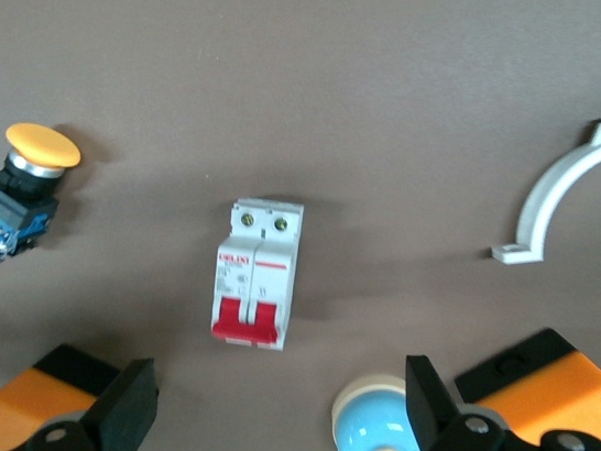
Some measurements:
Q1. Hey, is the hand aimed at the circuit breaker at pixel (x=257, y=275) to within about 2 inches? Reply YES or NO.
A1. YES

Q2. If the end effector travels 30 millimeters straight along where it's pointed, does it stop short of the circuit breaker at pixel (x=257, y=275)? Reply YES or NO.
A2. YES

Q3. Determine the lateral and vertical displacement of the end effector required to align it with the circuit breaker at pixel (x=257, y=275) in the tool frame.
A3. left 0.5 inches, up 0.9 inches

